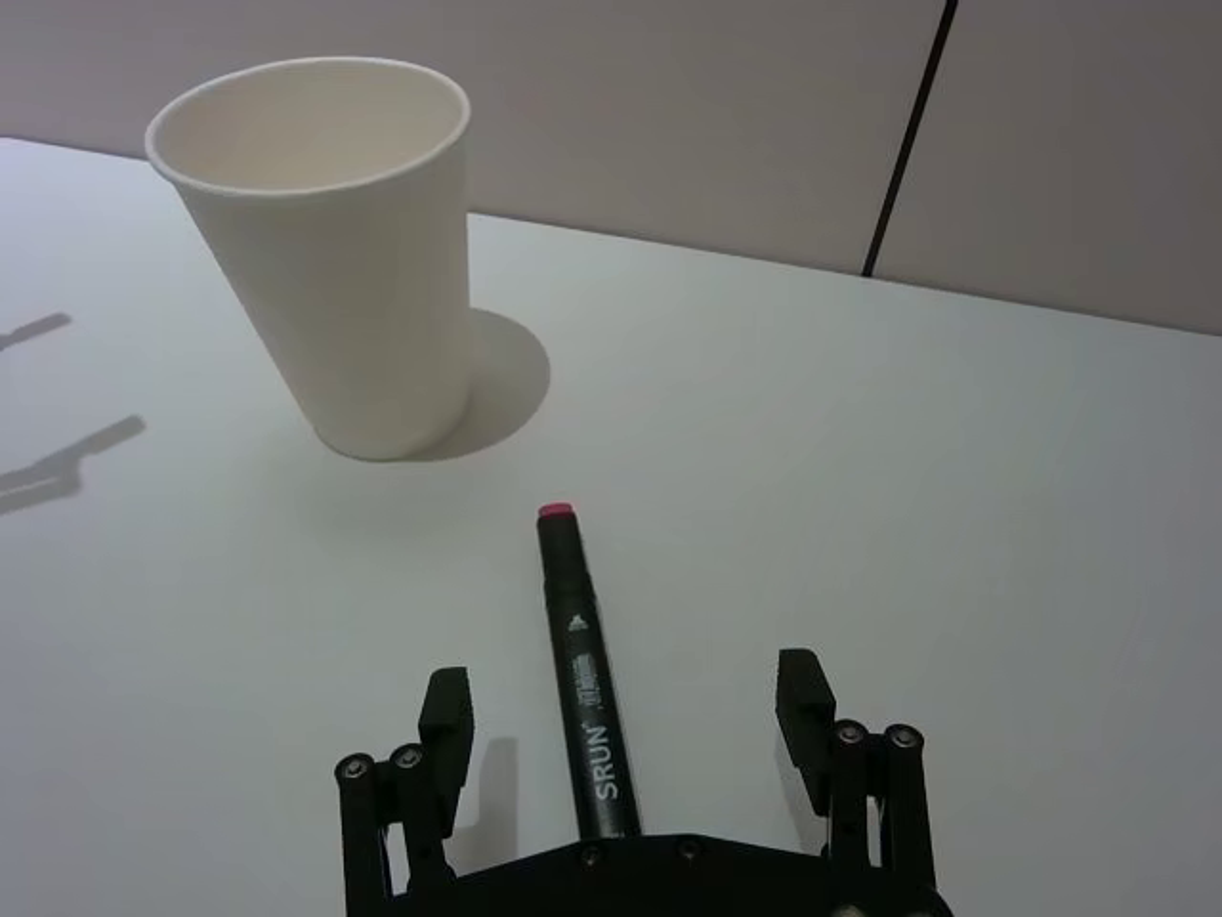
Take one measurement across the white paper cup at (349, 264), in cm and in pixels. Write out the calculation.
Physical size ≈ 13.5 cm
Endpoints: (287, 62), (409, 459)
Size in the image = √((409 - 287)² + (459 - 62)²) = 415 px
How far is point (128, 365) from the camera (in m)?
0.307
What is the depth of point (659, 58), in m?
0.304
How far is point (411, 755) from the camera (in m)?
0.144
